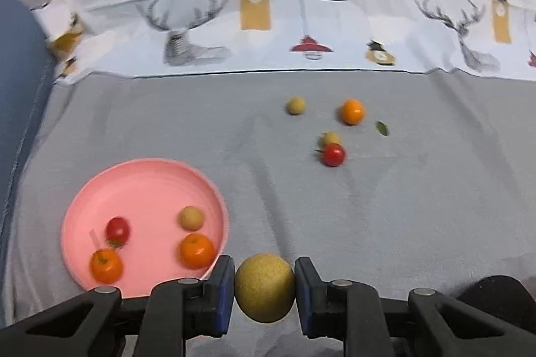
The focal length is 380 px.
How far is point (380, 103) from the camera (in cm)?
61.5
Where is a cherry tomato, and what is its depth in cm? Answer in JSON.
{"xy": [116, 232], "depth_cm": 41.0}
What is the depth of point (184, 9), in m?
0.69
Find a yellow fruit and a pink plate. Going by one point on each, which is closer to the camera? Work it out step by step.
Yellow fruit: pixel (263, 279), depth: about 12.8 cm
Pink plate: pixel (147, 192), depth: about 46.7 cm
Comparison: 12.8 < 46.7
Closer: yellow fruit
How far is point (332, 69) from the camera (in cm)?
66.8
